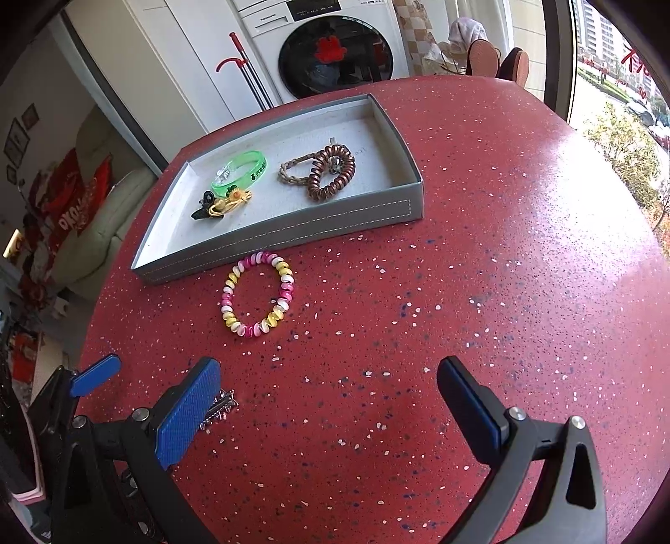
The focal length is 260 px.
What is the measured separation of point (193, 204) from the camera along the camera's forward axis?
302 millimetres

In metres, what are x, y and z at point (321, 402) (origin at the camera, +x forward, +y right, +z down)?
(0.141, -0.004, 0.069)

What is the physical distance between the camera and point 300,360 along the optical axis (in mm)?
158

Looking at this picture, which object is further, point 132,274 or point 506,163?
point 132,274

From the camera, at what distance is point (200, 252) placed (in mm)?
200

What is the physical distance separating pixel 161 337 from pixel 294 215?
0.170m

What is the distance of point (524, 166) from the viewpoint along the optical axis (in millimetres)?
180

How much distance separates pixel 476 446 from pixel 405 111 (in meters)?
0.362

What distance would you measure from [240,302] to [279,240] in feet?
0.190

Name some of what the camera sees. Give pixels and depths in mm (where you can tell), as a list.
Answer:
- silver hair clip (218, 408)
- brown coil tie (331, 176)
- grey tray (293, 232): 190 mm
- pink-yellow coil bracelet (258, 299)
- red speckled round table (503, 251): 150 mm
- green bangle (241, 172)

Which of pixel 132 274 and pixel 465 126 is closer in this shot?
pixel 465 126

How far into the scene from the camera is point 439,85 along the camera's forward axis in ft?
1.008

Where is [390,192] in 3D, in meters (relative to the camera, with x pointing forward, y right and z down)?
(0.159, 0.042, -0.062)

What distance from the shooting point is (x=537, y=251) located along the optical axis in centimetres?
14.1

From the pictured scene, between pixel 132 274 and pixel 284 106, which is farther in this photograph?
pixel 284 106

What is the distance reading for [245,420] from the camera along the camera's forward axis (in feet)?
0.482

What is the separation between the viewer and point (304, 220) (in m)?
0.179

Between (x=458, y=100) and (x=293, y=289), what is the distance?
0.356m
